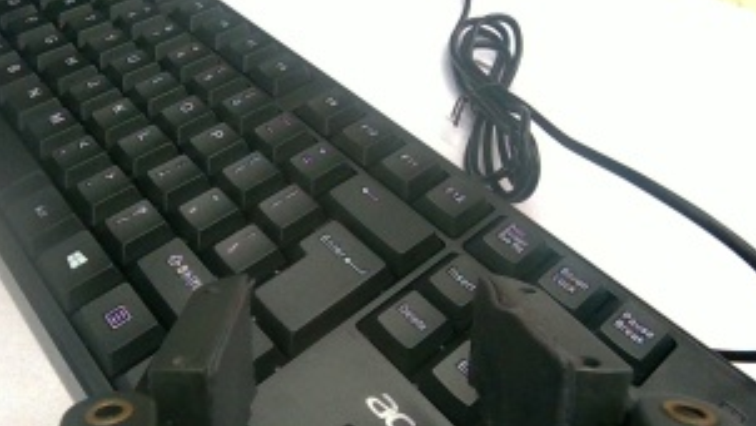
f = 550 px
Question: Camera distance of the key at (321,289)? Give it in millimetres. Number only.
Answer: 143

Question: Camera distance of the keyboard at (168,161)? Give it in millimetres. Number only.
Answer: 170

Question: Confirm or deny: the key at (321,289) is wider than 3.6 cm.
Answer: no

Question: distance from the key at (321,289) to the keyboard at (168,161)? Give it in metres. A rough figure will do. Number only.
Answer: 0.07

